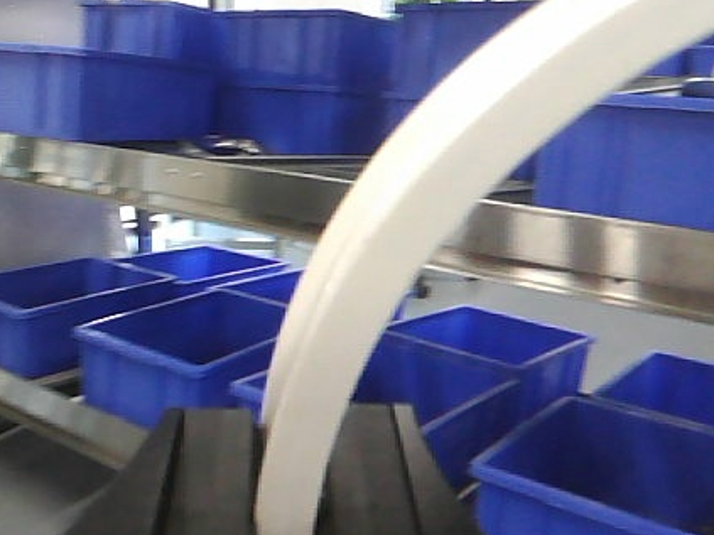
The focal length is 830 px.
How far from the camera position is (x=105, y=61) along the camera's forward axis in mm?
1522

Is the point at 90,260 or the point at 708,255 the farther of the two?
the point at 90,260

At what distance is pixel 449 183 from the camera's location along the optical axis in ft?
0.287

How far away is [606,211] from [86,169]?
839 mm

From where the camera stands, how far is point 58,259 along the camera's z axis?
7.838 feet

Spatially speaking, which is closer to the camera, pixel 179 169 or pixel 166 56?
pixel 179 169

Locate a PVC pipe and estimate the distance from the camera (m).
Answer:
[478, 127], 0.086 m

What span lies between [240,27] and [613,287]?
1.209m

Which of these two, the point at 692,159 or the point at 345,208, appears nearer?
the point at 345,208

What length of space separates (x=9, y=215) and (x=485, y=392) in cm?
136.6

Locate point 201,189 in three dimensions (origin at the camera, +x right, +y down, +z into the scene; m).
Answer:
(-0.225, -0.113, 1.196)

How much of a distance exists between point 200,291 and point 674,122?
4.881 feet

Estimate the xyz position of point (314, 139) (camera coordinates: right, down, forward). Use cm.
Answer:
(-9.3, -28.3, 183.3)

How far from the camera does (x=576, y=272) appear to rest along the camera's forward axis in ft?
3.161

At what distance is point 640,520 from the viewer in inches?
47.42

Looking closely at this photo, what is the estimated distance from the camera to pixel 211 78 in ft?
6.140

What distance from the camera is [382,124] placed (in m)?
1.945

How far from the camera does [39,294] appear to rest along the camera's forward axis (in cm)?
214.1
